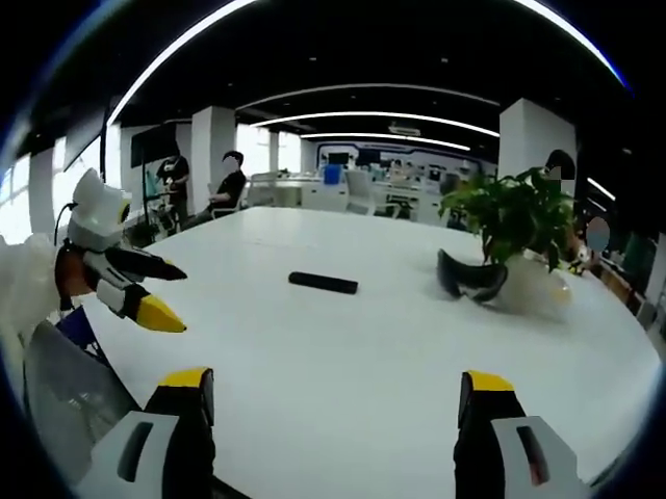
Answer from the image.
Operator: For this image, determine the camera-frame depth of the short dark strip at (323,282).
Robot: 459 millimetres
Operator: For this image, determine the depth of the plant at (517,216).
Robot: 320 millimetres
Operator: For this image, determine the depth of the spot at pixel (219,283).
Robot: 451 millimetres
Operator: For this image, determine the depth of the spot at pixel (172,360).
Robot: 241 millimetres
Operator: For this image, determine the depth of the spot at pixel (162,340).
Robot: 270 millimetres
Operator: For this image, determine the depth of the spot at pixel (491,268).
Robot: 411 millimetres
